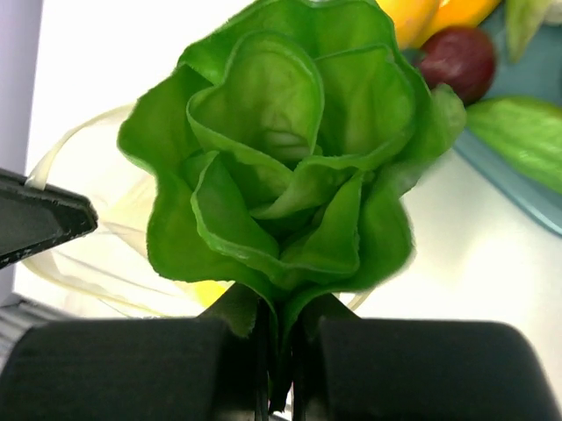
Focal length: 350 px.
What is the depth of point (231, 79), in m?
0.11
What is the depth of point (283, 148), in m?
0.11
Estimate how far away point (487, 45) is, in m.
0.24
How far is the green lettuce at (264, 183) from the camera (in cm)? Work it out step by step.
Physical size ≈ 9.6 cm
Endpoints: (160, 273), (406, 61)
Size in pixels = √((406 − 160)² + (273 − 61)²) = 325 px
Depth = focal length × physical size ÷ size in pixels = 350 × 9.6 ÷ 325 = 10.3 cm
